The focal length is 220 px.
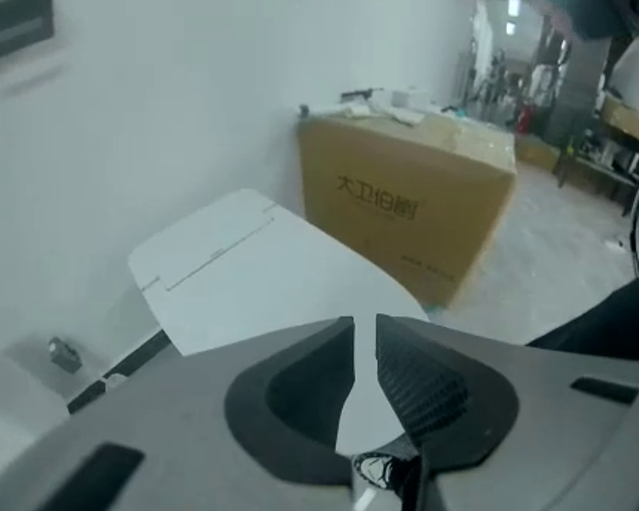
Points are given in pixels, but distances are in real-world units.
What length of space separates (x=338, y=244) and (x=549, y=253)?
146.7 cm

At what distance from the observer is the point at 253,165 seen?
780mm

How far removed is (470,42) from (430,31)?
5.811ft

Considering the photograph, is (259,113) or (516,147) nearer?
(259,113)

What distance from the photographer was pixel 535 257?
39.19 inches

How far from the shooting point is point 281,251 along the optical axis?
528 millimetres

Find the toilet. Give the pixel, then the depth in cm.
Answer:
[245, 272], 48.7 cm

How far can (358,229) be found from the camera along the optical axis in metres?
0.937

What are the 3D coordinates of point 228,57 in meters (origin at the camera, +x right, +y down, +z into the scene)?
(-0.297, -0.557, 0.486)

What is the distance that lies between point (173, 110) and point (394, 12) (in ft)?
4.303

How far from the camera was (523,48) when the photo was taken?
1.656 metres

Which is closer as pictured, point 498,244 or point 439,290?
point 439,290

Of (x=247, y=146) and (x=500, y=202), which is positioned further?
(x=247, y=146)

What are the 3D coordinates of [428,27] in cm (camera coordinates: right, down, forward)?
(80.8, -177.5, 104.7)

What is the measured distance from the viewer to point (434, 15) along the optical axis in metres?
1.005

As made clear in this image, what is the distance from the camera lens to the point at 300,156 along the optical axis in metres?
0.914

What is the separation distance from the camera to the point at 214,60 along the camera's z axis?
0.469 meters

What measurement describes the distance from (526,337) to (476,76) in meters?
3.517
